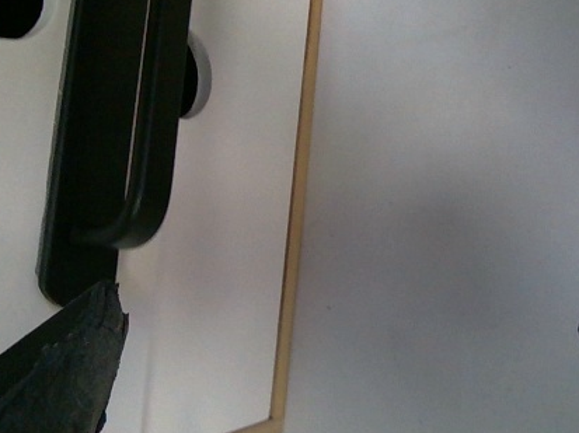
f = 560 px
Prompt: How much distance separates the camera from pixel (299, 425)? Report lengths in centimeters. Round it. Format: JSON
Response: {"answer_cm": 32}

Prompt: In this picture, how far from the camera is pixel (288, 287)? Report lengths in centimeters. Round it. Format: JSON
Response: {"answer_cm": 32}

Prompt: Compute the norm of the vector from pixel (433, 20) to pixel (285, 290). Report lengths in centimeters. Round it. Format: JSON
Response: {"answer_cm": 17}

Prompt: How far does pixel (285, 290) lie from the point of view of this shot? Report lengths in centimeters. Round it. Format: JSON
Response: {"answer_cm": 32}

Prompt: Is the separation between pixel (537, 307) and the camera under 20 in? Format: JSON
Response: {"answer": true}

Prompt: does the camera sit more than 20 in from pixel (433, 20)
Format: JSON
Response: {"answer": false}

